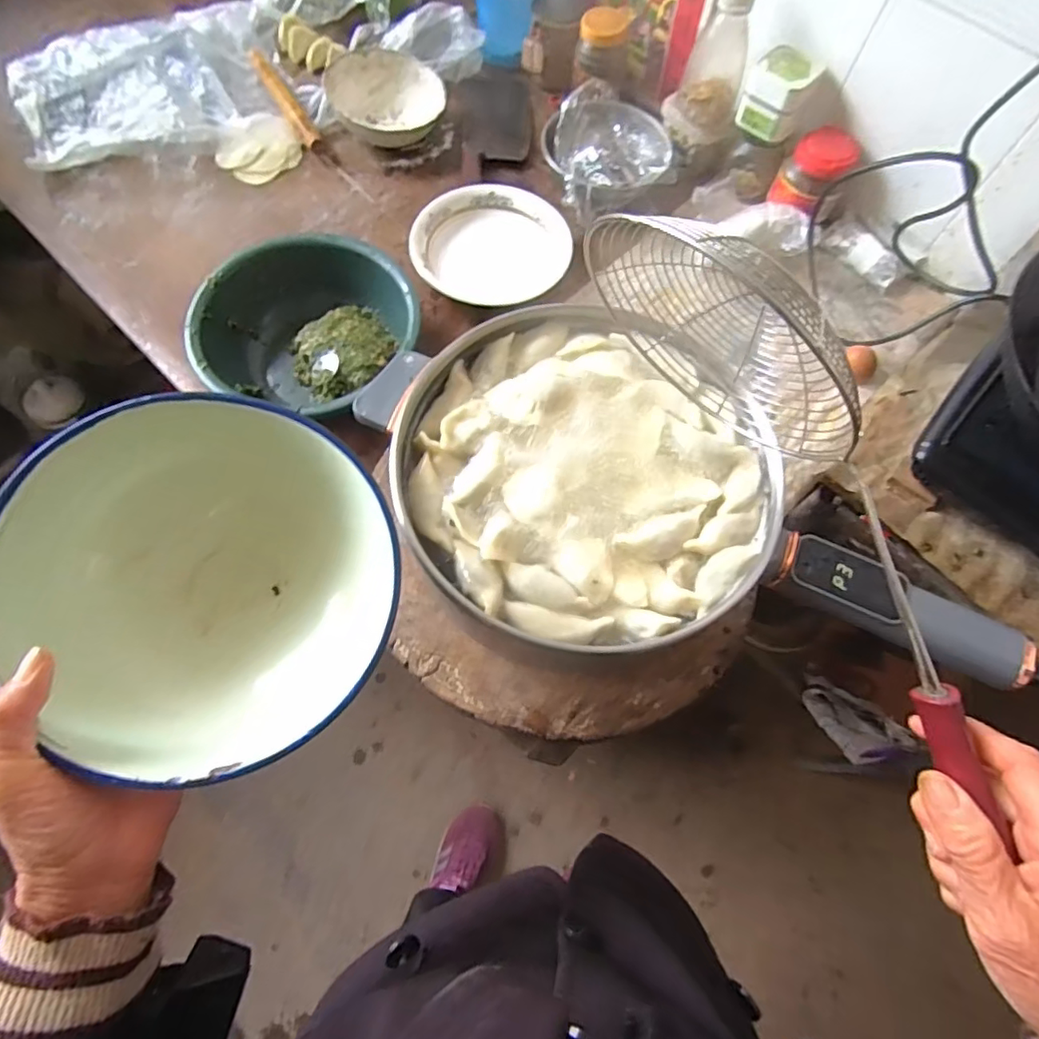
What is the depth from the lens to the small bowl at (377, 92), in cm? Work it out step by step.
Edge pixels: (326, 96), (447, 96)
Physical span across the view ≈ 17.3 cm
Span in pixels = 447 - 326 = 121 px
Focal length ≈ 580 px
Distance from the camera = focal length * physical span / span in pixels = 580 * 17.3 / 121 = 82.9 cm
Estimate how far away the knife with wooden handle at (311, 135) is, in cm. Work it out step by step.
Edge pixels: (254, 50), (368, 202)
Physical span across the view ≈ 27.2 cm
Span in pixels = sqrt((368 - 254)^2 + (202 - 50)^2) = 190 px
Distance from the camera = focal length * physical span / span in pixels = 580 * 27.2 / 190 = 83.0 cm
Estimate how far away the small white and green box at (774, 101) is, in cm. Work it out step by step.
Edge pixels: (796, 48), (750, 139)
Physical span across the view ≈ 12.6 cm
Span in pixels = sqrt((796 - 750)^2 + (139 - 48)^2) = 102 px
Distance from the camera = focal length * physical span / span in pixels = 580 * 12.6 / 102 = 71.6 cm
